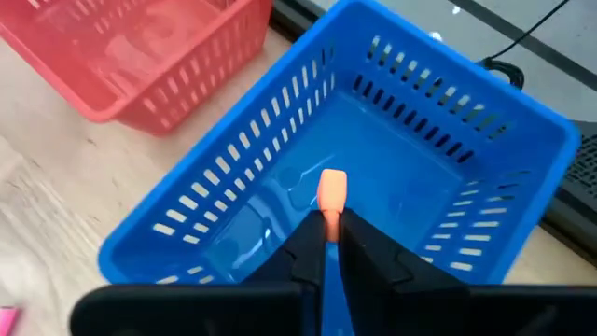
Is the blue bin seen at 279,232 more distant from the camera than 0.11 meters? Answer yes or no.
yes
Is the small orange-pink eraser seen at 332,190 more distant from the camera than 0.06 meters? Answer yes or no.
yes
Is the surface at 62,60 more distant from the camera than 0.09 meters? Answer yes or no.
yes
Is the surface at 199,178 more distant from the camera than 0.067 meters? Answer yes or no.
yes
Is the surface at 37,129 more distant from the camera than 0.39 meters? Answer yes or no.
no
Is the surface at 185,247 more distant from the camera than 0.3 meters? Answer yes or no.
no
